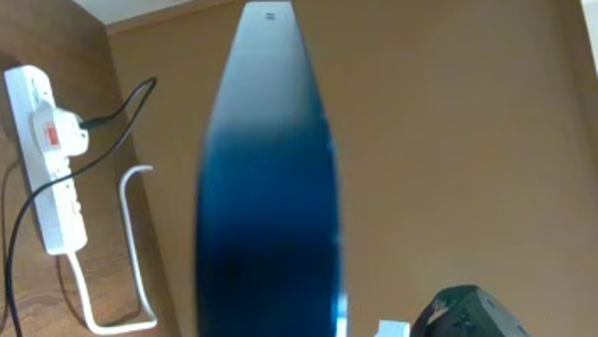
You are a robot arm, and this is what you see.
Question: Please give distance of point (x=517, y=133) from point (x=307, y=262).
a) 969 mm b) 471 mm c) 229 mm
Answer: a

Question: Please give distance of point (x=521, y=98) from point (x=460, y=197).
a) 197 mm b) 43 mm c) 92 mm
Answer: a

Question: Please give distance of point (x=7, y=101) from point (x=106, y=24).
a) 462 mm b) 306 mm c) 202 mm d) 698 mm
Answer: a

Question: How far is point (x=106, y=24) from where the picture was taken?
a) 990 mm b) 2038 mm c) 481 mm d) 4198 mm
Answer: a

